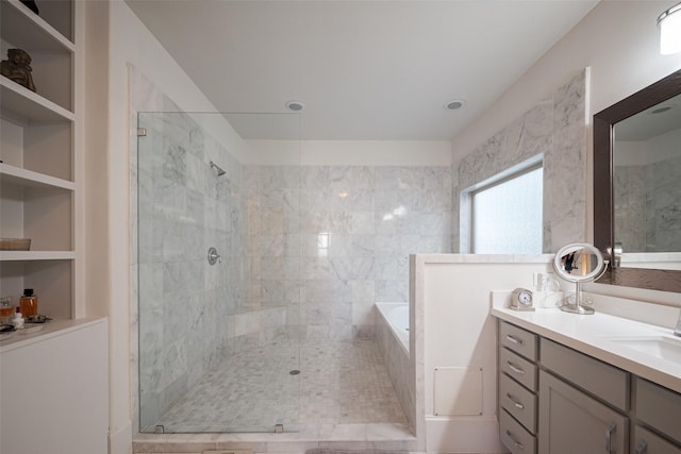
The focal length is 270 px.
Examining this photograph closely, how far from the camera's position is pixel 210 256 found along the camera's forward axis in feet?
6.21

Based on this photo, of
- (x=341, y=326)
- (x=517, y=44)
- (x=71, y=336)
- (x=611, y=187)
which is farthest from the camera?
(x=341, y=326)

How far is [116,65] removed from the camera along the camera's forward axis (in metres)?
1.43

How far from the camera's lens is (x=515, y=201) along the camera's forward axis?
2533mm

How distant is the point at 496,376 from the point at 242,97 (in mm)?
2885

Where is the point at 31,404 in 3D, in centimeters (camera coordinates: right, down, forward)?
(-118, 68, 103)

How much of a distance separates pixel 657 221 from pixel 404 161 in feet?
8.28

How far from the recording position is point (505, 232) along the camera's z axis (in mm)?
2713

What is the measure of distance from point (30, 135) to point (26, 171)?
0.38 m

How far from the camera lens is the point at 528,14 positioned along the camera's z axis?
1.54m

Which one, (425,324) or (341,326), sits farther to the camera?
(341,326)

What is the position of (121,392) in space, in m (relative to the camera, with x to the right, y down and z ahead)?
(-1.18, 0.89, 1.44)

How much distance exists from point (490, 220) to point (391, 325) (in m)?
1.67

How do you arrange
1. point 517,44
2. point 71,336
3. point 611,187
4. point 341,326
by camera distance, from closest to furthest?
point 71,336, point 611,187, point 517,44, point 341,326

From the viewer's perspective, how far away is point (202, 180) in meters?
1.92

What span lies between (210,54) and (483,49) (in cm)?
190

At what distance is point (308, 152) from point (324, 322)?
85.9 inches

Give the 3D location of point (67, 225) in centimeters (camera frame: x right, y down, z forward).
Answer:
(-135, -1, 133)

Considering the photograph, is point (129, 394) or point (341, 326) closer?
point (129, 394)

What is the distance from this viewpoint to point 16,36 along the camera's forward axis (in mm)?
1208

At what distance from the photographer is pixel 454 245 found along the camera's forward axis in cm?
343

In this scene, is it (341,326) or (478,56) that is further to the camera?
(341,326)

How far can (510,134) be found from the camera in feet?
7.53
